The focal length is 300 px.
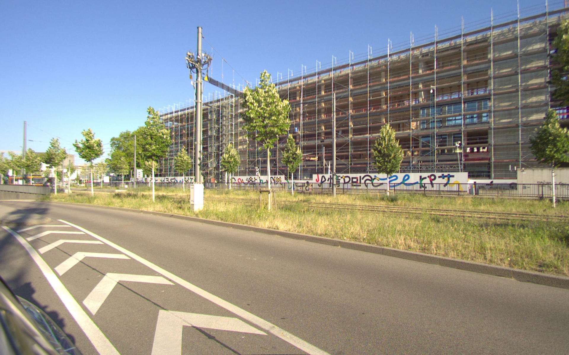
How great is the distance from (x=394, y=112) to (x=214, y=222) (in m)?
41.0

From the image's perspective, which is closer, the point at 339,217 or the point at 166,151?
the point at 339,217

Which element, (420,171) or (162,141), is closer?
(162,141)

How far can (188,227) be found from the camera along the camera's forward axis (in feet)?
31.4

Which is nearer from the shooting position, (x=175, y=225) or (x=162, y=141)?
(x=175, y=225)

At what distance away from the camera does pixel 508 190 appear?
30.8 m

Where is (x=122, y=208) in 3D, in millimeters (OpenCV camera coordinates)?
(-8461, 1683, 15887)

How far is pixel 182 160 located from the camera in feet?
141

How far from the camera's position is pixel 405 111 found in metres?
43.5

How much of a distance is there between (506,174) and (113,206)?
41.5 m

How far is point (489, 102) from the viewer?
3707 centimetres

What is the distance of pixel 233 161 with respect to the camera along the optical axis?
36720 mm

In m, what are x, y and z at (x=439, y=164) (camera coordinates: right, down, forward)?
(20.88, -1.61, 38.83)

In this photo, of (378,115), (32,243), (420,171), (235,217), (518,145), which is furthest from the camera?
(378,115)

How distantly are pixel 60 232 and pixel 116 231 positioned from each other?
1606mm

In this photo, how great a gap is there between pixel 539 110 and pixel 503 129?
12.5 feet

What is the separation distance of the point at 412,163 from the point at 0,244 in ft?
139

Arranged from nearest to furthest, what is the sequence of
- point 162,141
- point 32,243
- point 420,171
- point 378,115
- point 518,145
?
point 32,243 → point 162,141 → point 518,145 → point 420,171 → point 378,115

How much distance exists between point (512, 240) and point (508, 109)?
120 ft

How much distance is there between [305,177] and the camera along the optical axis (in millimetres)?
53199

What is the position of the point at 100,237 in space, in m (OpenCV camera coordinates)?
(-4.86, 1.62, 8.02)

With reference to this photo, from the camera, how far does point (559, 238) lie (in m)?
6.95

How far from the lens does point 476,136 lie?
42629 mm
